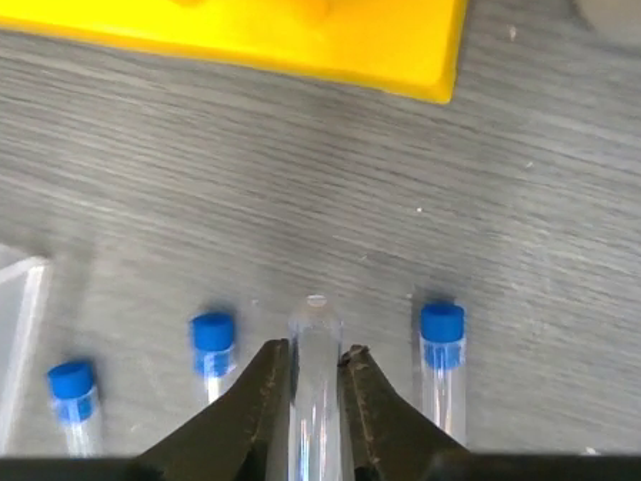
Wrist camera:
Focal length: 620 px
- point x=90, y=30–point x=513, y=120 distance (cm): 11
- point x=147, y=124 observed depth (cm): 18
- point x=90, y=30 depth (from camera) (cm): 16
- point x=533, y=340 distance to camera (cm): 18
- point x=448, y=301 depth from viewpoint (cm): 18
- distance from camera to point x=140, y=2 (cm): 16
